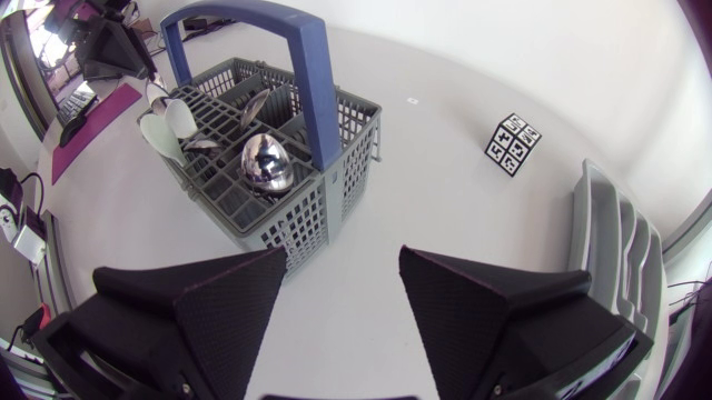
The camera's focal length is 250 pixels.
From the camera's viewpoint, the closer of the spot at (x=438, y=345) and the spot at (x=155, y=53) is the spot at (x=438, y=345).
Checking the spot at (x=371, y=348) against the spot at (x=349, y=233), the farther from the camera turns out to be the spot at (x=349, y=233).
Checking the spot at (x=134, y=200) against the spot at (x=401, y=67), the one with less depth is the spot at (x=134, y=200).
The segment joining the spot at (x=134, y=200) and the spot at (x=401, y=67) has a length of 564 mm.
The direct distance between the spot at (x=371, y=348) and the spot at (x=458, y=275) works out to 173 mm.
